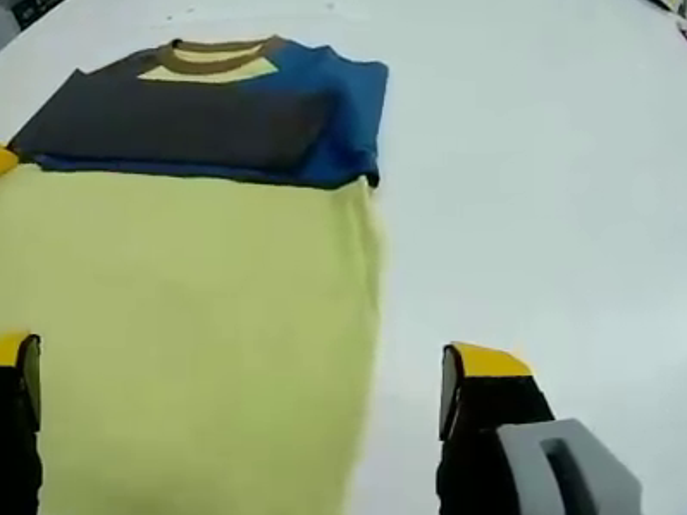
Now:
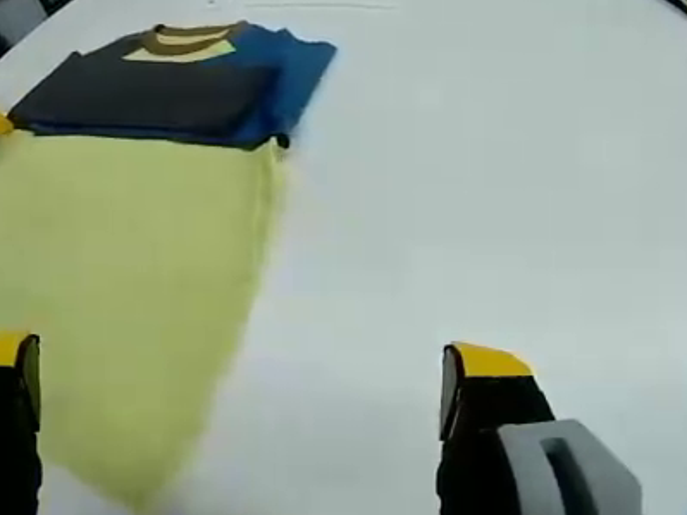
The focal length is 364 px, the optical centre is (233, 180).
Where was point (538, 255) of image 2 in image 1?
[492, 276]
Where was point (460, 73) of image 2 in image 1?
[415, 83]
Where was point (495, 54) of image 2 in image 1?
[454, 61]
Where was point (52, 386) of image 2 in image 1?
hidden
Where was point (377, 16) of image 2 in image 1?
[333, 27]
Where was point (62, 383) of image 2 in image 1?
hidden
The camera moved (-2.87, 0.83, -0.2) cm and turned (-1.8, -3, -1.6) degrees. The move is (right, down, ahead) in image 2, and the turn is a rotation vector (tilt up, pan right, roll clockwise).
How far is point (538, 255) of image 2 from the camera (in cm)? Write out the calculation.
In image 1: (492, 276)
Lens distortion: too large to triangulate
Depth by eye ≈ 15.4 cm
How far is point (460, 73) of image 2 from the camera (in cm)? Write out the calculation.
In image 1: (415, 83)
Lens distortion: too large to triangulate
Depth by eye ≈ 27.0 cm
